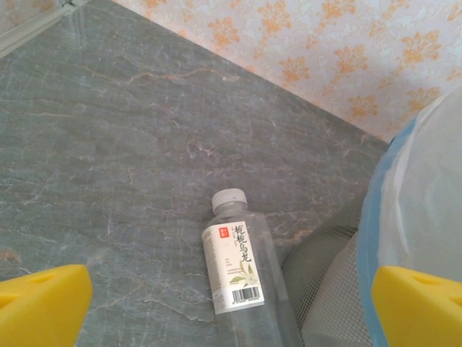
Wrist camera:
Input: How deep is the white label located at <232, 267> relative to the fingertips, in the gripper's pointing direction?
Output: The forward offset of the white label located at <232, 267> from the gripper's fingertips along the gripper's pointing direction is 13.8 cm.
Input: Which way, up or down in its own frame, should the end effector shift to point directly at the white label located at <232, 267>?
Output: For pointing at the white label located at <232, 267>, the required vertical shift in the gripper's frame is down.
